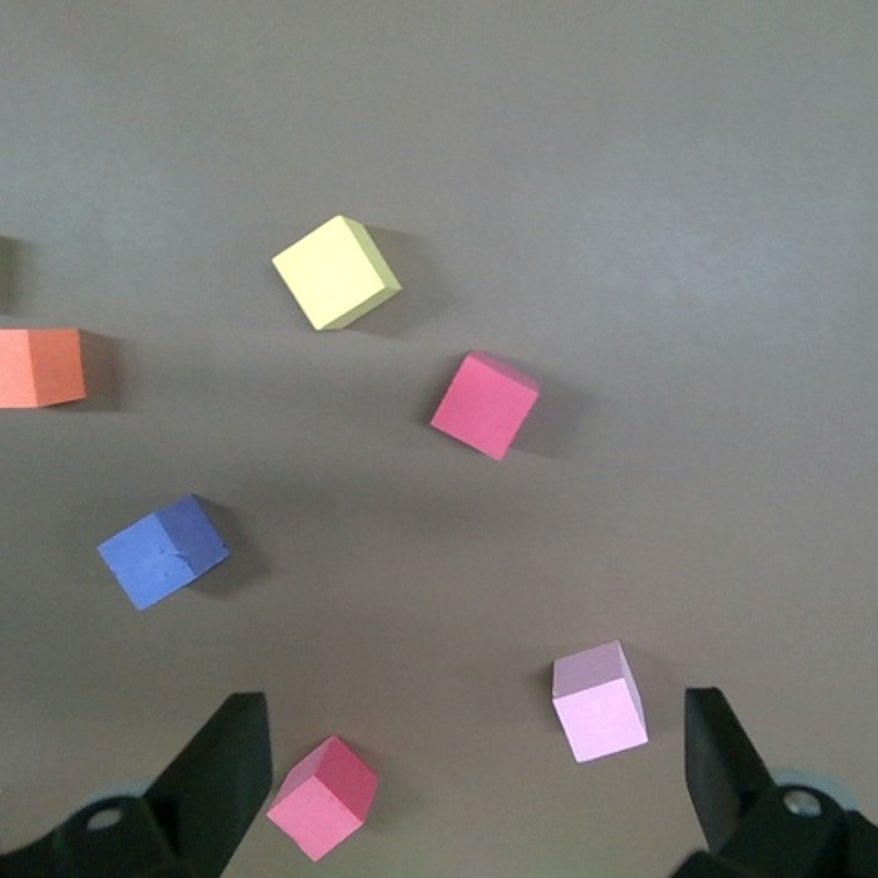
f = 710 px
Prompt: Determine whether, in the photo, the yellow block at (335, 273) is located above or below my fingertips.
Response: Above

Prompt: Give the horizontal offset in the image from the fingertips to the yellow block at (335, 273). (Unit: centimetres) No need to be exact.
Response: Left 12 centimetres

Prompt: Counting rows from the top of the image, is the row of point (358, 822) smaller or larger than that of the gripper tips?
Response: Larger

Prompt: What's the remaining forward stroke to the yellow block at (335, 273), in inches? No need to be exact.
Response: 14 inches

